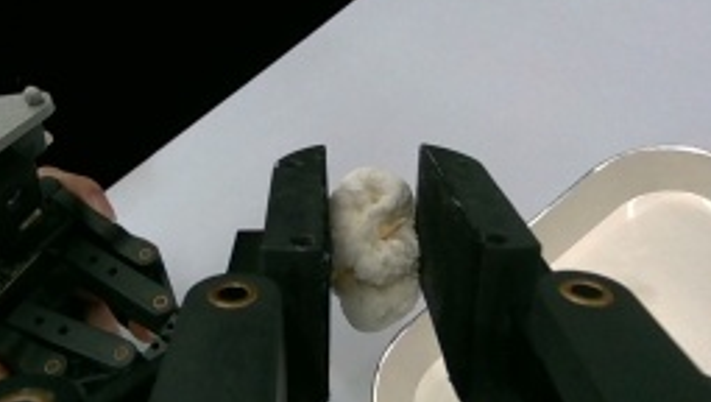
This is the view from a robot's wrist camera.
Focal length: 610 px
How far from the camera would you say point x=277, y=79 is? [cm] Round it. approx. 49 centimeters
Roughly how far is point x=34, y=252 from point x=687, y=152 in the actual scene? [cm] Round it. approx. 24 centimeters
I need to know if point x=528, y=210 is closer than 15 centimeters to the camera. no
